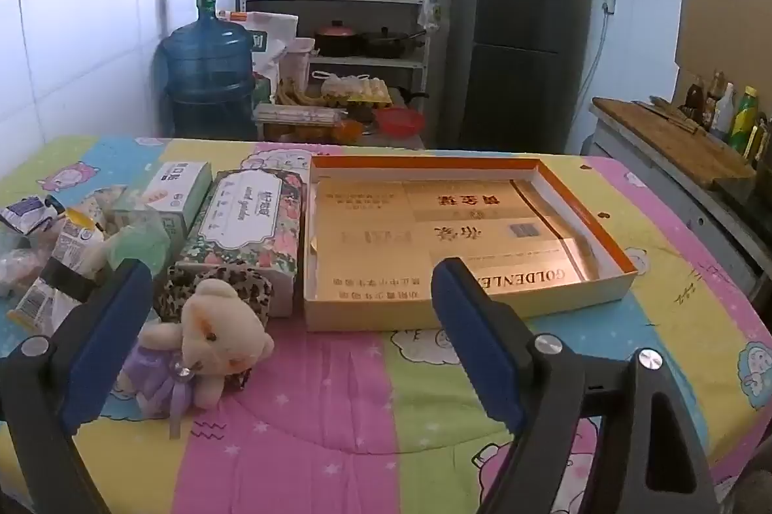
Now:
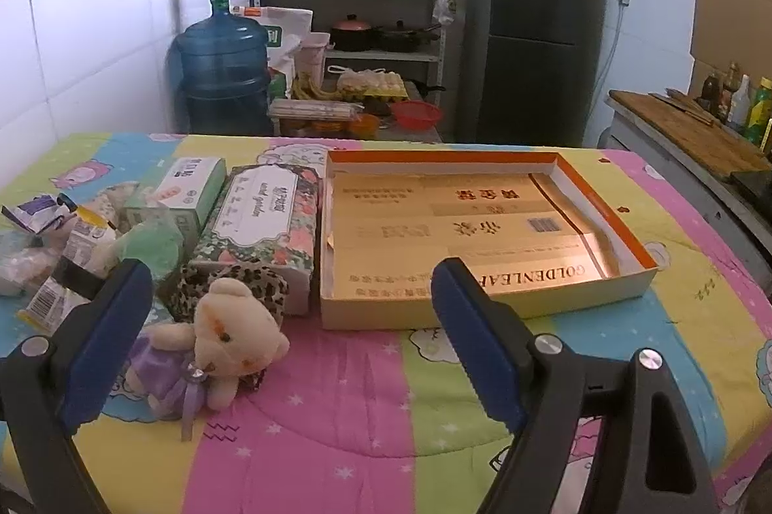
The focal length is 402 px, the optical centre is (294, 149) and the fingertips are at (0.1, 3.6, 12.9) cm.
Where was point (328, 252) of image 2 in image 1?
[312, 255]
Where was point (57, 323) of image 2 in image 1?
[51, 323]
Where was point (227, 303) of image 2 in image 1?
[214, 304]
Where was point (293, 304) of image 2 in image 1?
[277, 306]
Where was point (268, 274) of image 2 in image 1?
[254, 276]
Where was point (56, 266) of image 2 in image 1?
[45, 267]
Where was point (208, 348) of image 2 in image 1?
[196, 347]
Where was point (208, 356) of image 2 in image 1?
[196, 356]
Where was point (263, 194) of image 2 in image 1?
[248, 198]
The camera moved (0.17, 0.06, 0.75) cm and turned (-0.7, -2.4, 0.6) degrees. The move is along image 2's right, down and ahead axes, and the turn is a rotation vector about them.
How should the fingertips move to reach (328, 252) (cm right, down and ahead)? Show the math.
In image 1: (312, 255)
Lens distortion: small
Corrected for the turn = (312, 255) rotated by (0.7, 2.4, -0.6) degrees = (330, 250)
Parallax in x = 330 - 328 = 2 px, too small to triangulate
Depth by eye ≈ 33.6 cm
Right of the camera ≈ 2.9 cm
Down from the camera ≈ 8.8 cm
From the fingertips = (right, down, depth) - fingertips = (2.9, 8.8, 33.6) - (0.1, 3.6, 12.9) = (2.8, 5.2, 20.7) cm
Between the fingers? no
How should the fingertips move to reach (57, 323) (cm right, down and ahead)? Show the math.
In image 1: (51, 323)
Lens distortion: too large to triangulate
Depth by eye ≈ 23.9 cm
Right of the camera ≈ -17.5 cm
Down from the camera ≈ 12.9 cm
From the fingertips = (right, down, depth) - fingertips = (-17.5, 12.9, 23.9) - (0.1, 3.6, 12.9) = (-17.6, 9.3, 11.0) cm
Between the fingers? no
